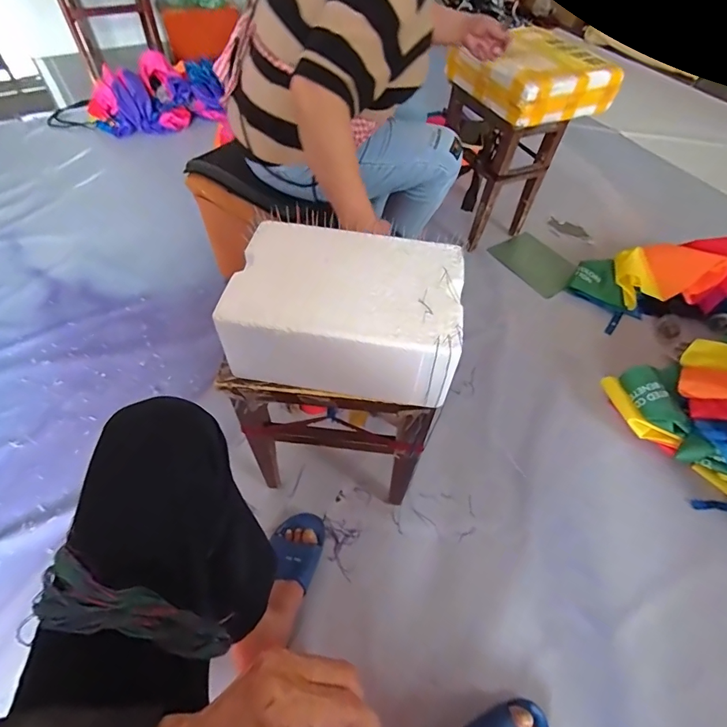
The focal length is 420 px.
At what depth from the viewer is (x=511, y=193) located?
1.370 metres

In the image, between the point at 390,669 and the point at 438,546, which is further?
the point at 438,546

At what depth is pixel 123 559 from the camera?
14.59 inches

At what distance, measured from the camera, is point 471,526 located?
0.877 meters

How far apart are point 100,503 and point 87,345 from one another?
2.904 ft

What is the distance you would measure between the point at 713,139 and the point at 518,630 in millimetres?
2242

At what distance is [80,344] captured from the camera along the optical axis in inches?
43.78

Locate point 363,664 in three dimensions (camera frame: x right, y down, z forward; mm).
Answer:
(0, 522, 725)

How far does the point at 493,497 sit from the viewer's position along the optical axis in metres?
0.906

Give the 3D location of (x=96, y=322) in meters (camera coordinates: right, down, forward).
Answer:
(-0.740, -0.113, 1.160)

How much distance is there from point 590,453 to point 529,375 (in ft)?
0.802

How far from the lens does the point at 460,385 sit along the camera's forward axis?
1.104 metres

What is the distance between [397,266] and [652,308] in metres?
1.061

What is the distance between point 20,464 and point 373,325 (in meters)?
0.923

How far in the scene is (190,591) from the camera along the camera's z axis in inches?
15.72

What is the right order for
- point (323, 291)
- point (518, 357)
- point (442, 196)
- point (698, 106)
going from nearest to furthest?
point (323, 291)
point (442, 196)
point (518, 357)
point (698, 106)

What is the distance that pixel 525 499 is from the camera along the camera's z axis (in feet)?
2.945

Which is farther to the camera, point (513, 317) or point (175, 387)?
point (513, 317)

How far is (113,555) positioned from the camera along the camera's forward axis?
1.213 ft

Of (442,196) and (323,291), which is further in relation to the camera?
(442,196)

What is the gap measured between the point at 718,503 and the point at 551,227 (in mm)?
985

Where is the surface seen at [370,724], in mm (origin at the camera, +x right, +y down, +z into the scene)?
(4, 239, 277)

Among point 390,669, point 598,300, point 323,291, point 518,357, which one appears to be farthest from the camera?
point 598,300
